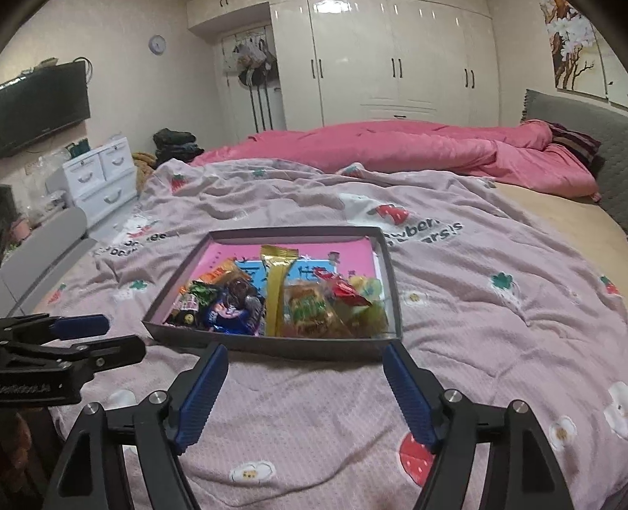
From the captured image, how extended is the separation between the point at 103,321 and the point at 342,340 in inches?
8.69

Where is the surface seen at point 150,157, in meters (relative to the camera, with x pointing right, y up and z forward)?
(-1.177, 0.740, 1.480)

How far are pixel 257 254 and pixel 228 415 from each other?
26.6 cm

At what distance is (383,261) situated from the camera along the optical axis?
354 millimetres

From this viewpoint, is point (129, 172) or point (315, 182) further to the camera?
point (129, 172)

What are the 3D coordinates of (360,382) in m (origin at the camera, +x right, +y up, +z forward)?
(0.044, -0.118, 0.213)

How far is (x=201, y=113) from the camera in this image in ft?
8.176

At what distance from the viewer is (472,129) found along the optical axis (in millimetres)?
1117

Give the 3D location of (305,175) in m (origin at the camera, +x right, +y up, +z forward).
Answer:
(-0.023, 0.223, 0.686)

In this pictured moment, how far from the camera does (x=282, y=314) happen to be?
247mm

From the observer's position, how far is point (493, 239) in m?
0.356

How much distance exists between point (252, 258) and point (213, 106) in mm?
3254

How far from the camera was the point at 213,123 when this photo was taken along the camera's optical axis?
2.772 metres

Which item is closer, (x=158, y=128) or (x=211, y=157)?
(x=211, y=157)

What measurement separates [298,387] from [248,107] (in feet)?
11.569

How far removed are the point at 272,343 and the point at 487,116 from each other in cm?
308.1

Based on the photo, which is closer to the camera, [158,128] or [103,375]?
[103,375]

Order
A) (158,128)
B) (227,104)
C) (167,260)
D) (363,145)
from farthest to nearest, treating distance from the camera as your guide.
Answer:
1. (227,104)
2. (158,128)
3. (363,145)
4. (167,260)

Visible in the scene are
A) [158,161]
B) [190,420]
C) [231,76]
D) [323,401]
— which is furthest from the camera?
[231,76]

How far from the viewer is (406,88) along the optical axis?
81.00 inches

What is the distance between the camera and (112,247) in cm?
45.8

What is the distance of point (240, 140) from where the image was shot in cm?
318.6

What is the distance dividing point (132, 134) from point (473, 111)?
325.5 centimetres
